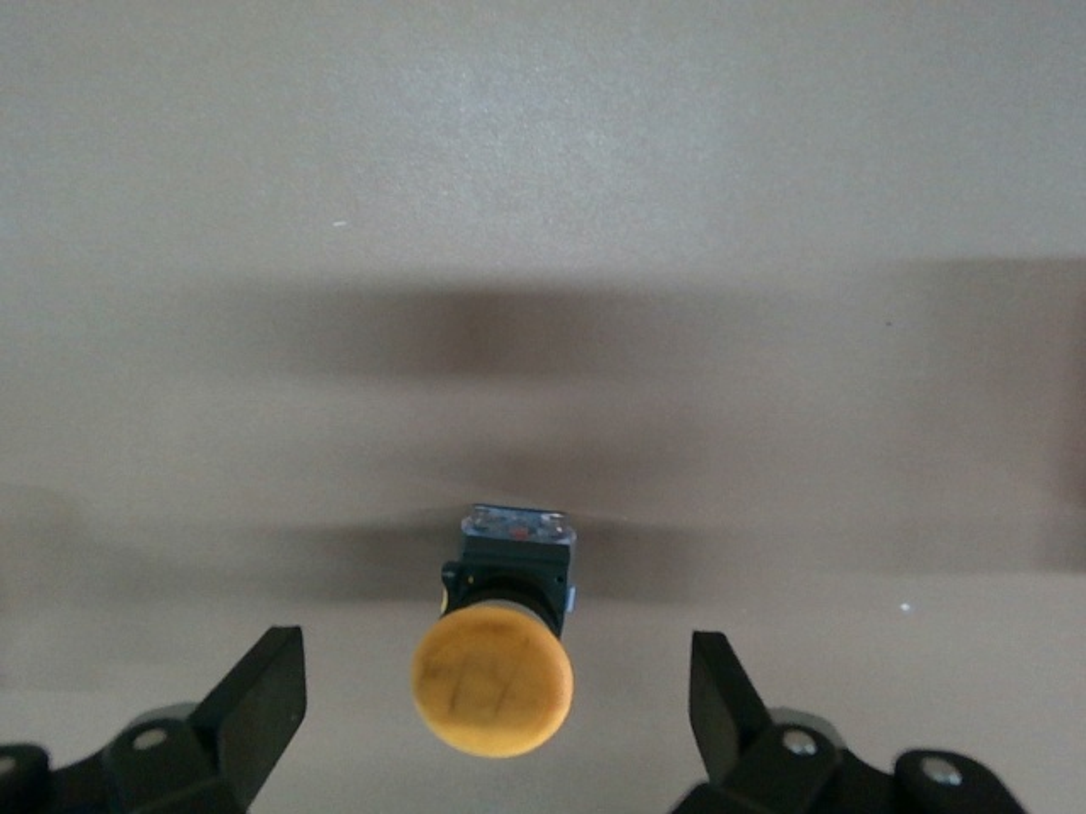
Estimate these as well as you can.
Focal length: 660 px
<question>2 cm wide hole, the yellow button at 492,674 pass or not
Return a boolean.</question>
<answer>False</answer>
